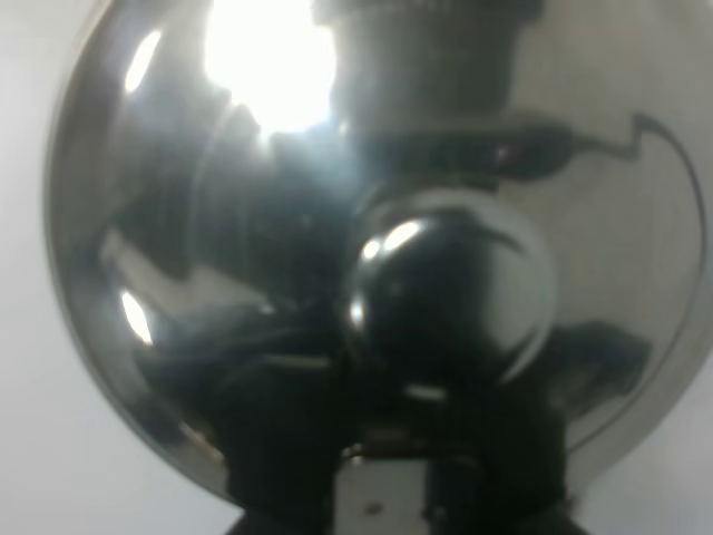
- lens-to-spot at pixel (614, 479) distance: 275 mm
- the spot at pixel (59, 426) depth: 252 mm
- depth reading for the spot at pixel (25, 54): 235 mm
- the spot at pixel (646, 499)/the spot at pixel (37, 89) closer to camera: the spot at pixel (37, 89)
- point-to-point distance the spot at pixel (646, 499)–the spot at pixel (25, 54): 289 mm
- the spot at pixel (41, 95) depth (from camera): 237 mm
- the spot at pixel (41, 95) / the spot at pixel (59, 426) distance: 119 mm
